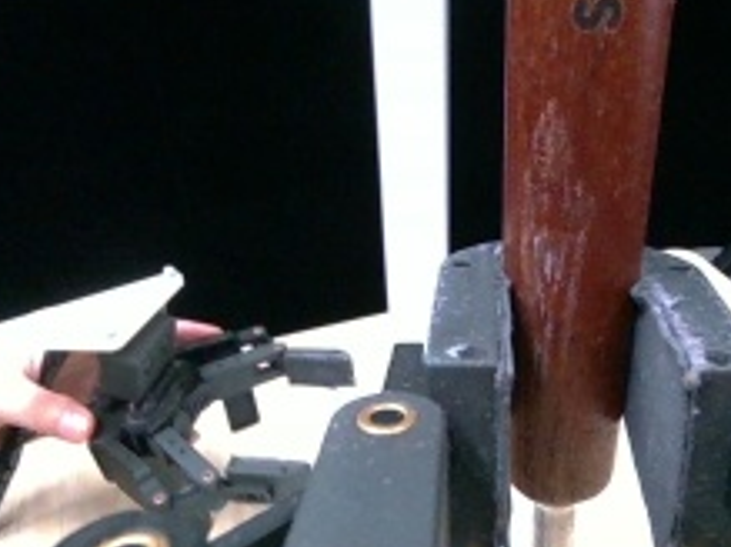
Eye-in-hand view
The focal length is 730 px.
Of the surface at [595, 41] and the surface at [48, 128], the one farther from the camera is the surface at [48, 128].
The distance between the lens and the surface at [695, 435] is 7 centimetres.
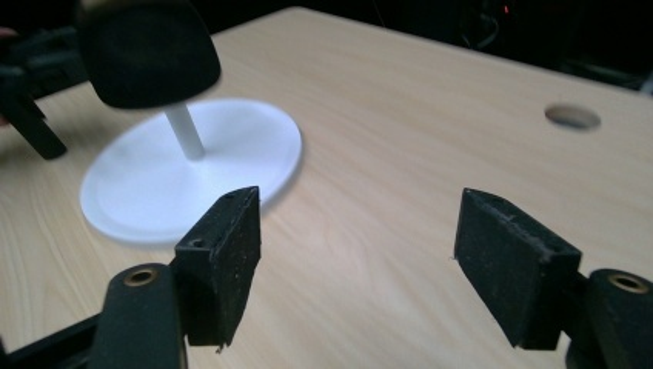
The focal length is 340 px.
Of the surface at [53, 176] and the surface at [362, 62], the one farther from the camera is the surface at [362, 62].
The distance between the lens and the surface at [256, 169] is 31 centimetres.
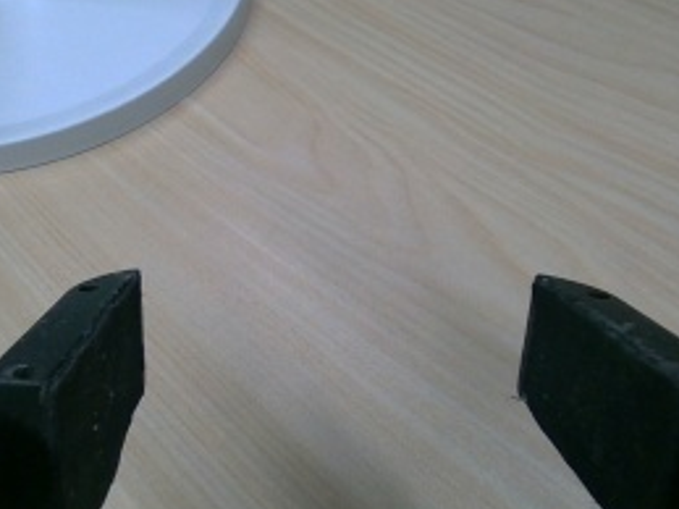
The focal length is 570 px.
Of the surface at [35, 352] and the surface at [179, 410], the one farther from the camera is the surface at [179, 410].
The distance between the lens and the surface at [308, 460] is 14 centimetres.
